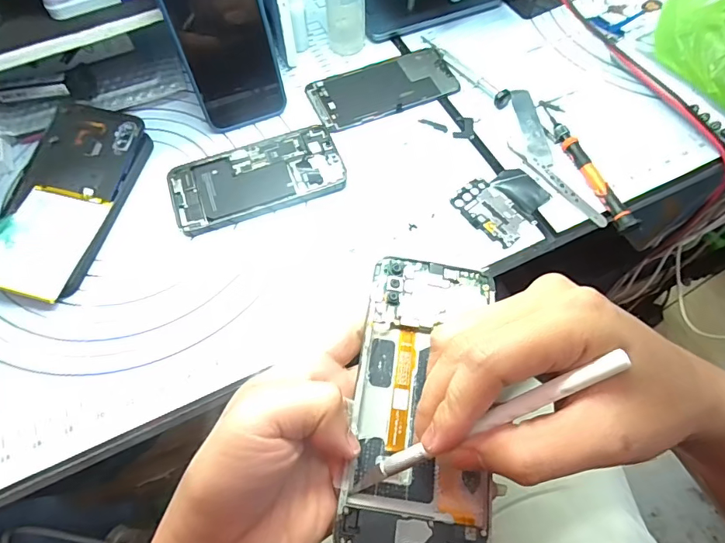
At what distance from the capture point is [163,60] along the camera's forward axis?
1.396 feet

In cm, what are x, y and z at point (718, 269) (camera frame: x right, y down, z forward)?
(65.1, -0.4, 81.8)

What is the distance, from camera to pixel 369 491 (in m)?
0.215

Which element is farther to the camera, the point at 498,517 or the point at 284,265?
the point at 498,517

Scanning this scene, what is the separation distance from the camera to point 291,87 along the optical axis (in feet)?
1.429

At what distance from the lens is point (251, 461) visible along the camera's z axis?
0.188m

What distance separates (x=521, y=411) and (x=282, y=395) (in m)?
0.104

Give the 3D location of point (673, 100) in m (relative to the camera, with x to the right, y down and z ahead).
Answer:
(0.281, -0.155, 0.405)

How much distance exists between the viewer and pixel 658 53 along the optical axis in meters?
0.438

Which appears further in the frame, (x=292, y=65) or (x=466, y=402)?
(x=292, y=65)

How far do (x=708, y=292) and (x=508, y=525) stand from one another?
92.5cm

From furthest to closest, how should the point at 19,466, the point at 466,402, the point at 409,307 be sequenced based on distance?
the point at 19,466, the point at 409,307, the point at 466,402

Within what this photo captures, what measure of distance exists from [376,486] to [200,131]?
340mm

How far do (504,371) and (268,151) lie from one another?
295 millimetres

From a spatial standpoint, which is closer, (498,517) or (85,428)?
(85,428)

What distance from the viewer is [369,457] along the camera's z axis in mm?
222

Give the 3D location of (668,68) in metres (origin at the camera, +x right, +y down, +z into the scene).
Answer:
(0.295, -0.196, 0.431)

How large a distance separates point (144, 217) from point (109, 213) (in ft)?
0.085

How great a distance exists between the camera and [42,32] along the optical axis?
333 mm

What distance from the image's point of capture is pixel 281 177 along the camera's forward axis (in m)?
0.379

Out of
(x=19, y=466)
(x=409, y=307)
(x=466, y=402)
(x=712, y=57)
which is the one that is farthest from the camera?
(x=712, y=57)

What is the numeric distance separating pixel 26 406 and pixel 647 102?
565mm

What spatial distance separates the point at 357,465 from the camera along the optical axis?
220 mm
